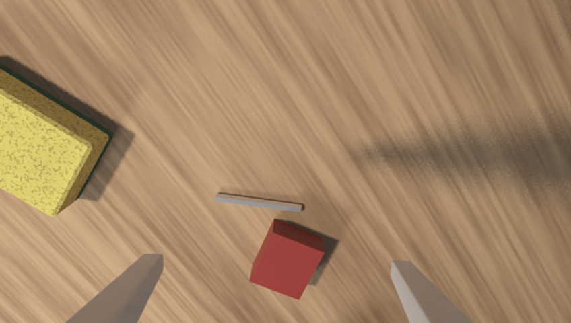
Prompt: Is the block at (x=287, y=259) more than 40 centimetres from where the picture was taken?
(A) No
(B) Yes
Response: A

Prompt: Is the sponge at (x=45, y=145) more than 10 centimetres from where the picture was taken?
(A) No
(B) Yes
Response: B

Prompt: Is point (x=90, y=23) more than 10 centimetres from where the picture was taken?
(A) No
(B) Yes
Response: B

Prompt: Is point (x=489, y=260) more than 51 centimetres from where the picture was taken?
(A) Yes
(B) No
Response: B

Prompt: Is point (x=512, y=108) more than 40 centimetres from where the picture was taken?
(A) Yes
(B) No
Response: B

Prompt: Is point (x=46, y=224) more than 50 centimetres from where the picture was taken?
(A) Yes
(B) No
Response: B

